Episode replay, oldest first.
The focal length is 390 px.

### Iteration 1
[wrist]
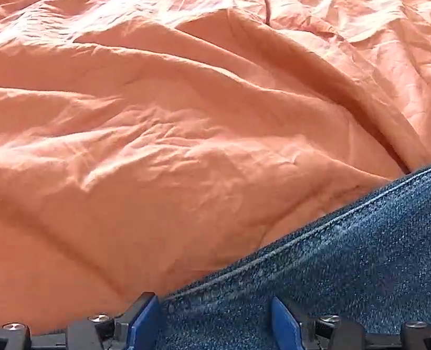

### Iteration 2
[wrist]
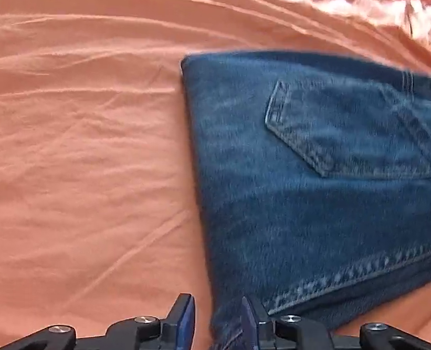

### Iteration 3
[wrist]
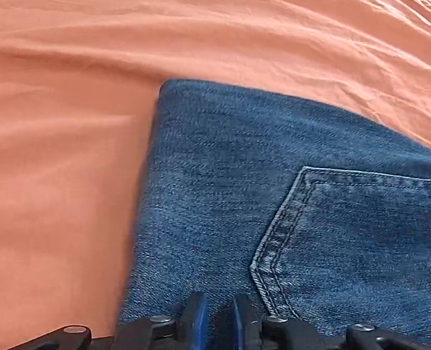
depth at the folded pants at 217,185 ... 17 cm
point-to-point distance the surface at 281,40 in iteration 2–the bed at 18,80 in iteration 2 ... 33 cm
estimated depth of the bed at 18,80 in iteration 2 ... 36 cm
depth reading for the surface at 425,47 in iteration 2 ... 51 cm
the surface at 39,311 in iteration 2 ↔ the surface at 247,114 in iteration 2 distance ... 22 cm
